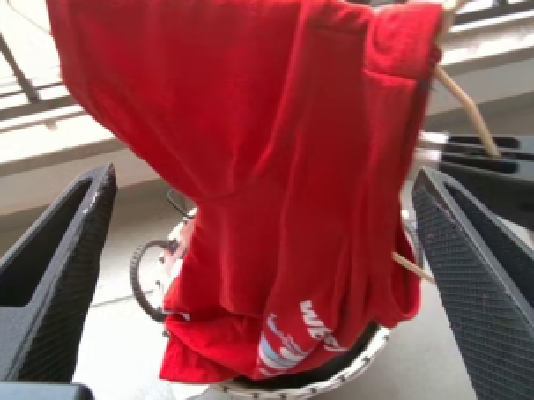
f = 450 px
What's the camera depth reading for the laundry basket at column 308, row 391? ~25.0 inches
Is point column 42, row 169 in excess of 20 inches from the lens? yes
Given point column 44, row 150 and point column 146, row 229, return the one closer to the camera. point column 44, row 150
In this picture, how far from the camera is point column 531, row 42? ~41.6 inches
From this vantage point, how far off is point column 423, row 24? ~7.1 inches
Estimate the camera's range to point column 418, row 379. ~37.8 inches
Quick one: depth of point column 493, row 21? ~42.5 inches
